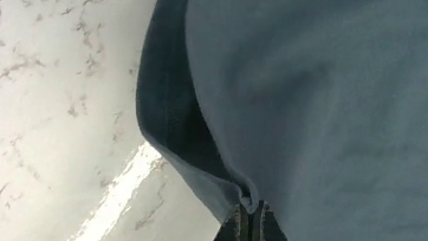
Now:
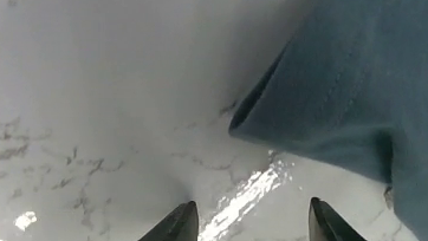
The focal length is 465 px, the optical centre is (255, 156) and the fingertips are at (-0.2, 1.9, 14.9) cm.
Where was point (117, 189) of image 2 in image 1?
[104, 16]
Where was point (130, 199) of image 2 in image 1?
[113, 24]
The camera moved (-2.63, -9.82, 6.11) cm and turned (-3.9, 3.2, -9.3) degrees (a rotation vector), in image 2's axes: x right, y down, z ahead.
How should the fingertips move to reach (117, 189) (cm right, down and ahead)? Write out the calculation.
Same point in image 1: (104, 16)
Lens distortion: small
Corrected for the turn = (104, 16) rotated by (3.9, -3.2, 9.3) degrees = (99, -48)
Shift in y = -48 − 189 = -237 px
Pixels from centre = -48 − 156 = -204 px
Depth = (focal length × move down − pixels from centre × move ahead) ÷ shift = (465 × (-9.82) − (-204) × 6.11) ÷ (-237) = (-4566.3 − (-1246.44)) ÷ (-237) = -3319.86 ÷ (-237) = 14.0 cm
Right of the camera = (x − centre x) × depth ÷ focal length = (117 − 255) × 14.0 ÷ 465 = -4.2 cm
Down from the camera = (y − centre y) × depth ÷ focal length = (189 − 156) × 14.0 ÷ 465 = 1.0 cm
Offset = (right, down, depth) − fingertips = (-4.2, 1.0, 14.0) − (-0.2, 1.9, 14.9) = (-4.0, -0.9, -0.9) cm
Would closing now pinch that exact spot? maybe
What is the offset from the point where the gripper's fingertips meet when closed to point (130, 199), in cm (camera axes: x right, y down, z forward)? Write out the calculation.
Same point in image 1: (113, 24)
Lens distortion: small
Corrected for the turn = (113, 24) rotated by (3.9, -3.2, 9.3) degrees = (107, -38)
Shift in y = -38 − 199 = -237 px
Pixels from centre = -38 − 156 = -194 px
Depth = (focal length × move down − pixels from centre × move ahead) ÷ shift = (465 × (-9.82) − (-194) × 6.11) ÷ (-237) = (-4566.3 − (-1185.34)) ÷ (-237) = -3380.96 ÷ (-237) = 14.3 cm
Right of the camera = (x − centre x) × depth ÷ focal length = (130 − 255) × 14.3 ÷ 465 = -3.8 cm
Down from the camera = (y − centre y) × depth ÷ focal length = (199 − 156) × 14.3 ÷ 465 = 1.3 cm
Offset = (right, down, depth) − fingertips = (-3.8, 1.3, 14.3) − (-0.2, 1.9, 14.9) = (-3.6, -0.6, -0.6) cm
Would closing now pinch that exact spot? maybe
